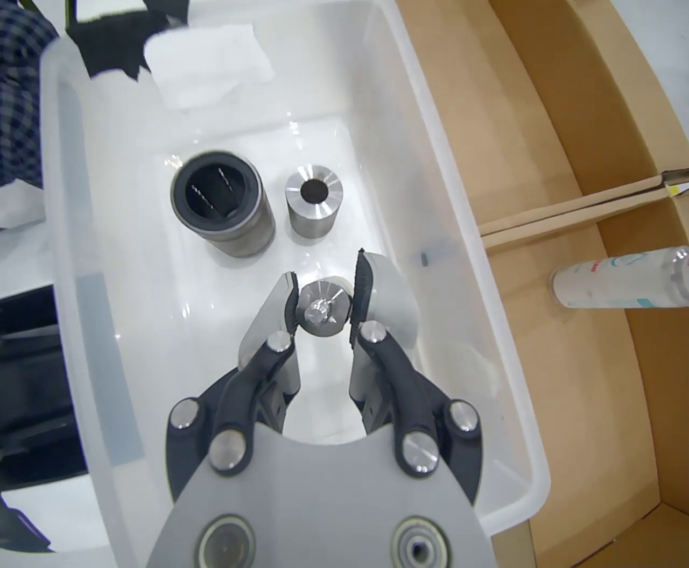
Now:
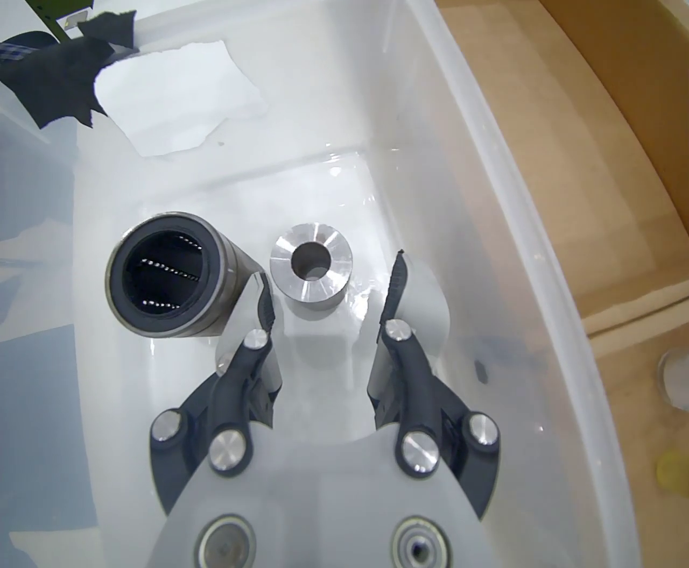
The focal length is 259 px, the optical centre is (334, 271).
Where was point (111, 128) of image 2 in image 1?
[148, 82]
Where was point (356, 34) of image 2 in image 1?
[346, 28]
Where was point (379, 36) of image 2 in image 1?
[362, 31]
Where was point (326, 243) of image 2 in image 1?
[325, 180]
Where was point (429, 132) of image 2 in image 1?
[394, 104]
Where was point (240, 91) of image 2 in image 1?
[257, 61]
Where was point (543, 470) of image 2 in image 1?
[457, 301]
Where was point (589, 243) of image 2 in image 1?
[504, 193]
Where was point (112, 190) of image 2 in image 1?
[131, 137]
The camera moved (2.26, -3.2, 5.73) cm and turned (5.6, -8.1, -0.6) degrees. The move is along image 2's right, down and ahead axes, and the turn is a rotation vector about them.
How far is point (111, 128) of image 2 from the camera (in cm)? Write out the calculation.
Match in image 1: (148, 82)
Lens distortion: too large to triangulate
Estimated depth ≈ 12.7 cm
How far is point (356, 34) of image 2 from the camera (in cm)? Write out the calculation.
Match in image 1: (346, 28)
Lens distortion: too large to triangulate
Estimated depth ≈ 11.2 cm
